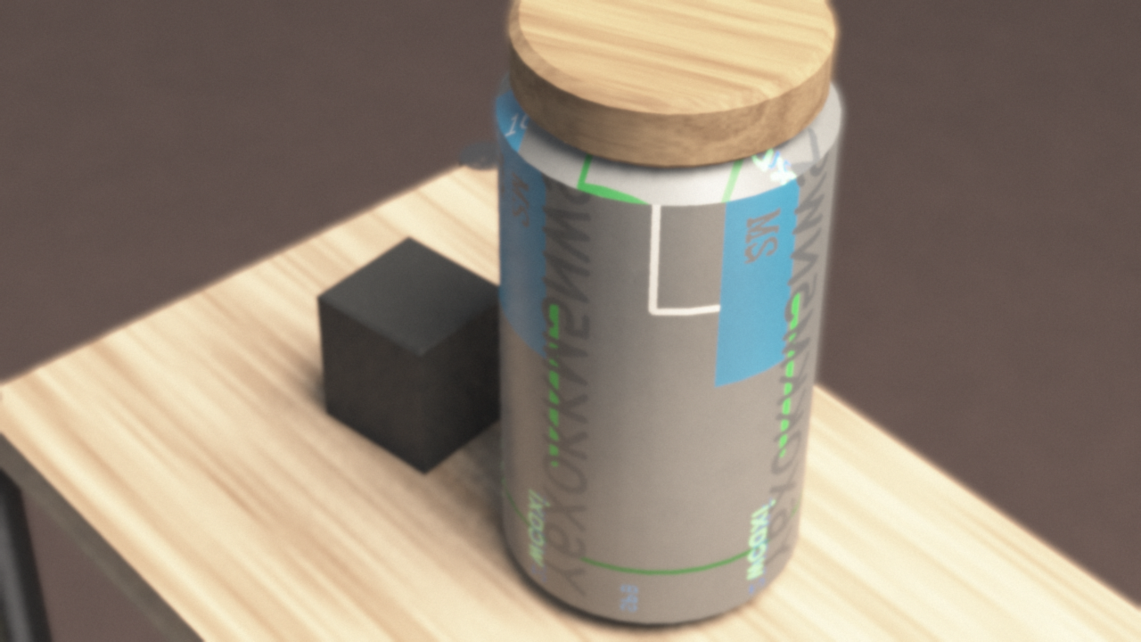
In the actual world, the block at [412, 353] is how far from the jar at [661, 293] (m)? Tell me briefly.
roughly 0.09 m
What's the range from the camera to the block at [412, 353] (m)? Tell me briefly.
Approximately 0.49 m.
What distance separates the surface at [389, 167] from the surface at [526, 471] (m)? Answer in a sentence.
They're about 2.18 m apart.
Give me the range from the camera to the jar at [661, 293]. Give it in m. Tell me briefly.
About 0.41 m from the camera.
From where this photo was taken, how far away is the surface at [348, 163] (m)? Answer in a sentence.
The depth is 2.63 m.
